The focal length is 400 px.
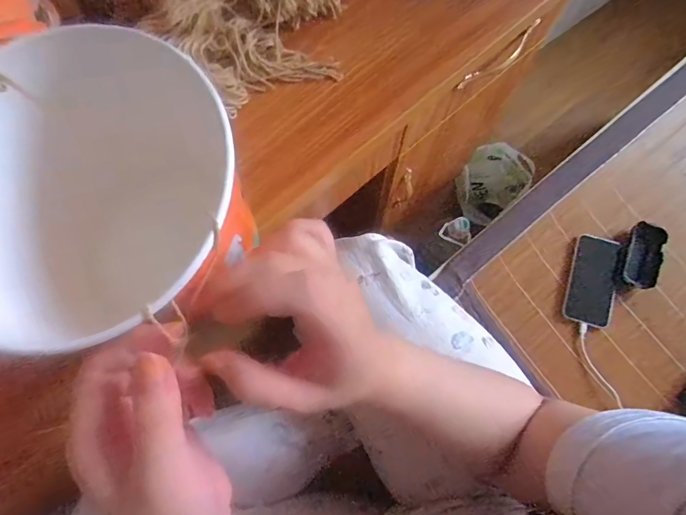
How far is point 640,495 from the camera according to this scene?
24.2 centimetres

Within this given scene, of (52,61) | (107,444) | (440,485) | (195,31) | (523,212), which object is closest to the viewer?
(107,444)

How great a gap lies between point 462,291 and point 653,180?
18.20 inches

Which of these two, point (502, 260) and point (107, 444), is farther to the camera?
point (502, 260)

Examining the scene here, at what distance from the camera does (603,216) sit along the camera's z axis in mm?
696

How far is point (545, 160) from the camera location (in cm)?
110.8

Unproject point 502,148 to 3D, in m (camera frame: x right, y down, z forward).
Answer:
(0.375, -0.254, 0.942)

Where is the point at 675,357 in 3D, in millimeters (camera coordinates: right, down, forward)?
(509, 153, 611)

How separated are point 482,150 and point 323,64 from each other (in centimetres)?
70.5

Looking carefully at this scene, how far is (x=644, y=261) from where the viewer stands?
0.632 m

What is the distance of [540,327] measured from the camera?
65.5 cm

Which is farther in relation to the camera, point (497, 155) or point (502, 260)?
point (497, 155)

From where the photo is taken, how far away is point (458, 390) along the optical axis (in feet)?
1.151

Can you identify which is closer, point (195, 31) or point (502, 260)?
point (195, 31)

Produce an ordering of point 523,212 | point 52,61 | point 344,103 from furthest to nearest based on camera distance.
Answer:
point 523,212 → point 344,103 → point 52,61

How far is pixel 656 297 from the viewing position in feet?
2.049

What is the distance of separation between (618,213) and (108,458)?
76.8 cm

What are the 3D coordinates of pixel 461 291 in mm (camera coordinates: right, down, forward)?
(189, 54, 634)

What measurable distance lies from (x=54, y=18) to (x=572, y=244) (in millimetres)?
709

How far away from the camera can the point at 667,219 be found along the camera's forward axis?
2.622 ft

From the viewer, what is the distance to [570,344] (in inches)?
24.73

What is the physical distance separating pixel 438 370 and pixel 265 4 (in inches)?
13.55

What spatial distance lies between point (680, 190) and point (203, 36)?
81.8cm
